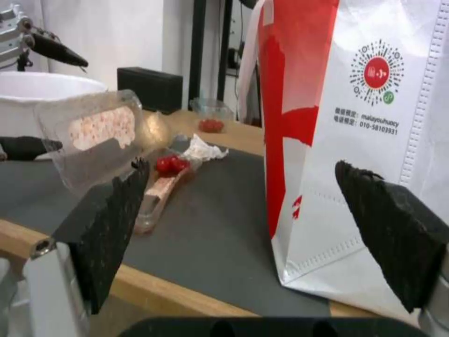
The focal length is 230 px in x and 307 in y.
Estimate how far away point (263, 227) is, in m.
0.361
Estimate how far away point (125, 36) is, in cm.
90.5
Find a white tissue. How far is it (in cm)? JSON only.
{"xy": [199, 151], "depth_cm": 53.2}
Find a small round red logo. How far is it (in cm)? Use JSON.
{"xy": [376, 74], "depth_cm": 21.7}
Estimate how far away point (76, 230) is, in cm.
7.6
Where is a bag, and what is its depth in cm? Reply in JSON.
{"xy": [354, 70], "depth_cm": 22.1}
